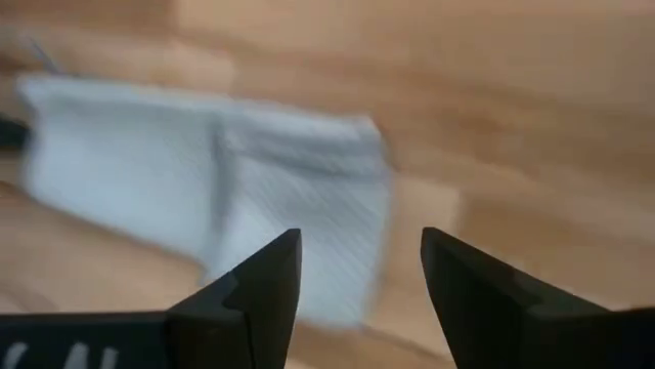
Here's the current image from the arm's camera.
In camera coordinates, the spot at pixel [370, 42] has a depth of 16.8 centimetres.
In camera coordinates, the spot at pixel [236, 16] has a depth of 19.1 centimetres.
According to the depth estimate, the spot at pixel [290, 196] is 19.4 centimetres from the camera.
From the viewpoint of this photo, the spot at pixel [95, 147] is 24.4 centimetres away.
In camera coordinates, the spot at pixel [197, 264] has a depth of 22.5 centimetres.
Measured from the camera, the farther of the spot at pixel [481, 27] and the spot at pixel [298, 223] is the spot at pixel [298, 223].
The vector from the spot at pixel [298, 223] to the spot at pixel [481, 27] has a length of 13.6 centimetres.
